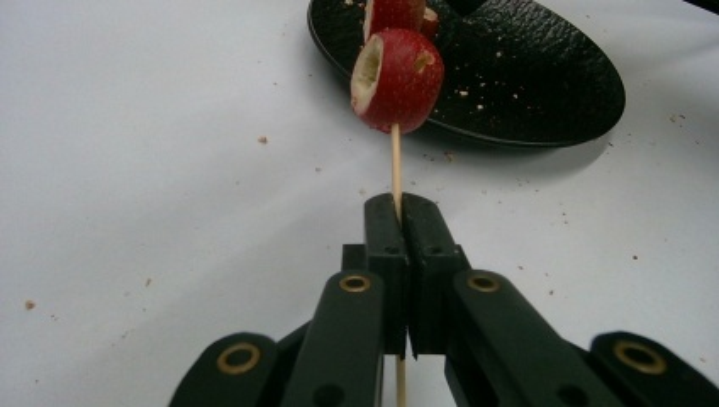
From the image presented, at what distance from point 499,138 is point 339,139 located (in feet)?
0.260

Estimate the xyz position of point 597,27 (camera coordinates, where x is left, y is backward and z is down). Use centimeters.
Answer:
(-22.6, -34.7, -16.8)

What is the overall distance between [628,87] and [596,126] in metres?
0.122

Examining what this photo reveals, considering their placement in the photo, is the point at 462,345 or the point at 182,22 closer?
the point at 462,345

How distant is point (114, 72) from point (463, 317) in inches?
8.63

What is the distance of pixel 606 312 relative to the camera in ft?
0.503

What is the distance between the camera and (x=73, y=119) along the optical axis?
0.563 ft

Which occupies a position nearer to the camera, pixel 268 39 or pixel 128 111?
pixel 128 111

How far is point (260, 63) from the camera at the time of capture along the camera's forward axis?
0.222 m

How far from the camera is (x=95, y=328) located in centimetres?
11.9

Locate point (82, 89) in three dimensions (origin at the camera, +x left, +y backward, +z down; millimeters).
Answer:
(140, -184, -58)

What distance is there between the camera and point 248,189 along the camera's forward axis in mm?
163

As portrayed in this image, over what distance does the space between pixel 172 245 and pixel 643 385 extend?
0.471ft

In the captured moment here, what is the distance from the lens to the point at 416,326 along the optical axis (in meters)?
0.080

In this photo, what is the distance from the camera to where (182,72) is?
0.672 ft

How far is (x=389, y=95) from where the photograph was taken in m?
0.091

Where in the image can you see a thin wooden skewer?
(394,167)

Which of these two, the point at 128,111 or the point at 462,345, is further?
the point at 128,111
